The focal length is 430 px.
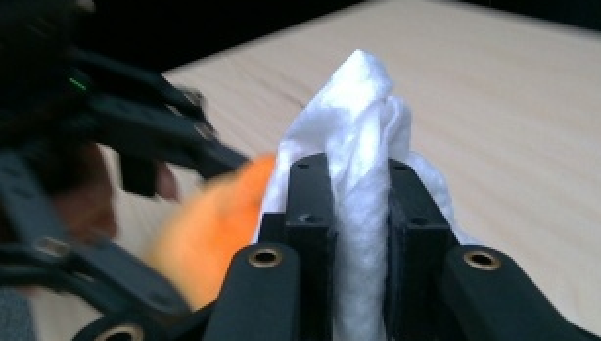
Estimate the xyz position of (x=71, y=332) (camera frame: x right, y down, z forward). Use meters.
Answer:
(-0.132, 0.093, 0.248)

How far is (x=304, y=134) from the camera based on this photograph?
10.8 cm

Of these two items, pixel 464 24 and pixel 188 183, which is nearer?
pixel 188 183

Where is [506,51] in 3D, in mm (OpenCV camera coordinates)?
(233, -135, 475)

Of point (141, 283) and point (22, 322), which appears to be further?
point (22, 322)

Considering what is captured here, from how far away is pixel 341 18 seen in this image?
2.039ft

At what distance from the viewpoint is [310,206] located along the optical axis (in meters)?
0.078

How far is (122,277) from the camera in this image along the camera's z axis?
0.327ft

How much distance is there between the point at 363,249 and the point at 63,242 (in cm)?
9.1

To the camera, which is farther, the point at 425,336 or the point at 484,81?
the point at 484,81

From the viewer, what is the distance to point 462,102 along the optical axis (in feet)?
1.309

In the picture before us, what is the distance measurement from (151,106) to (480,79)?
359 mm

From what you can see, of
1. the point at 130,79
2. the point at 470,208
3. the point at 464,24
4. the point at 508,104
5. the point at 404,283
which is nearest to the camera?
the point at 404,283

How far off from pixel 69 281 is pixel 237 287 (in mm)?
88

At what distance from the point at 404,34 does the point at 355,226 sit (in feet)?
1.696

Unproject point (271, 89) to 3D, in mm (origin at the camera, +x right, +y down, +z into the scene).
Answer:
(-32, -89, 465)

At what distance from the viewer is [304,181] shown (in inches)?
3.43

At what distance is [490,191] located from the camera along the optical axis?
0.301 metres

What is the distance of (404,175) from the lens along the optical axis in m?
0.092

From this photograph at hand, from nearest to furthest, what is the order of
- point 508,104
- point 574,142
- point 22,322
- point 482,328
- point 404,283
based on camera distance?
point 482,328, point 404,283, point 574,142, point 508,104, point 22,322

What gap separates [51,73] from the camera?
16.9 centimetres

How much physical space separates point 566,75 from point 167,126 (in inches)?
16.29

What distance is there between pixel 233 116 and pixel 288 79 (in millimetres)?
91
